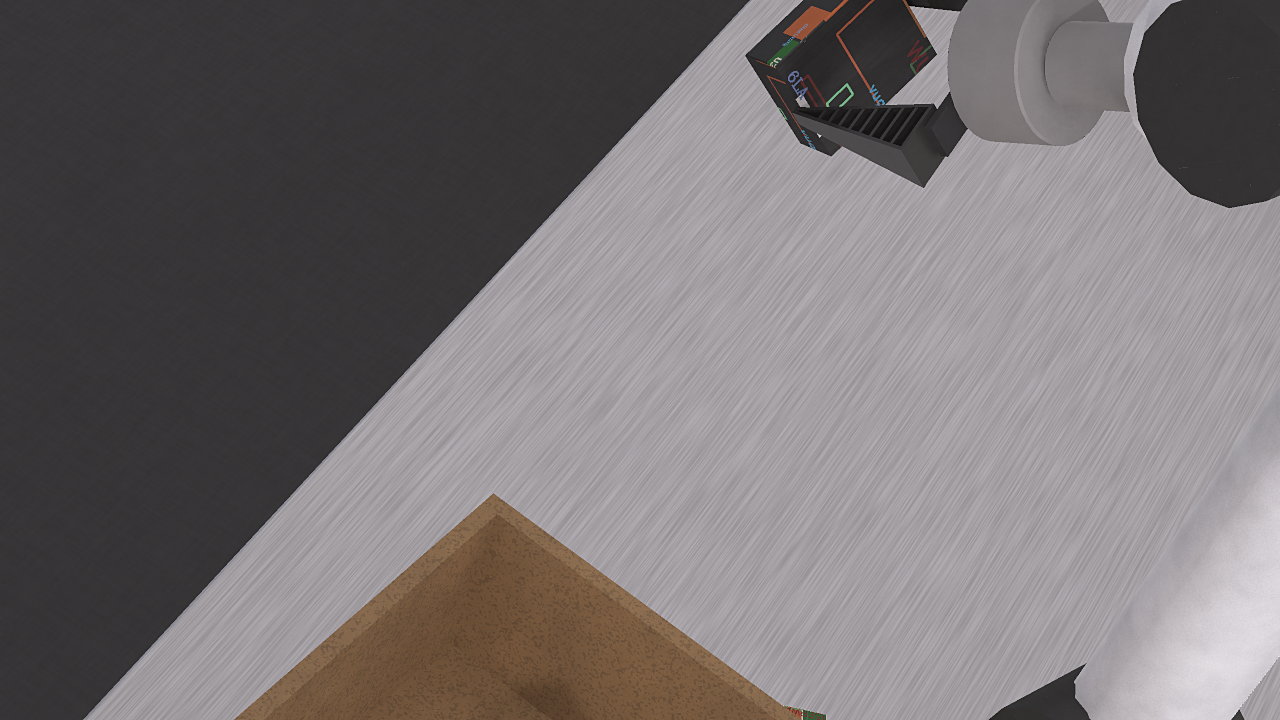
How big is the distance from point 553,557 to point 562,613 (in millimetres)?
38

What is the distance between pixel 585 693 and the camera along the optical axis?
1.694 metres

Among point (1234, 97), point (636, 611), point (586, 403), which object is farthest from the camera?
point (586, 403)

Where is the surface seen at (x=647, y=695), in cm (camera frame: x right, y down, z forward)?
(0.4, 18.8, 166.5)

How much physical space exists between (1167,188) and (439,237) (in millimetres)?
1126

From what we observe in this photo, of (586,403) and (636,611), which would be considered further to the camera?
(586,403)

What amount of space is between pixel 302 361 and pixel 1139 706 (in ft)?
5.195

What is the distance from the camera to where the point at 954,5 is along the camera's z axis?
5.322 ft

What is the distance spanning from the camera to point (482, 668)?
173.5 cm

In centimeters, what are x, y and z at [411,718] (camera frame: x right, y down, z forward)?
(-13.0, 20.4, 169.5)

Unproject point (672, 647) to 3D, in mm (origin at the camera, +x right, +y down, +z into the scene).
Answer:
(18, 158, 1633)

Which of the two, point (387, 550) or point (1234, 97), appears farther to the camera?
point (387, 550)

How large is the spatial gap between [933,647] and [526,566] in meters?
0.314

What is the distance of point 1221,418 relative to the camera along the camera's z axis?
2.080m

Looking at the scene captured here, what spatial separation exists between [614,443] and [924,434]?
0.733 ft

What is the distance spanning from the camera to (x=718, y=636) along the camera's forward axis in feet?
5.936

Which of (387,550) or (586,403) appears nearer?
(387,550)

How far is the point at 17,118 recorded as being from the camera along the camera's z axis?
3135 millimetres

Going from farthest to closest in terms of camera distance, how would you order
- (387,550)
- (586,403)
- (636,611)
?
(586,403), (387,550), (636,611)

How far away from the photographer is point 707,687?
5.358 feet

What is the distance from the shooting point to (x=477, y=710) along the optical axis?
171.2 centimetres

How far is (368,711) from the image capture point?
1.681 meters

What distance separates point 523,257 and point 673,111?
0.699 feet
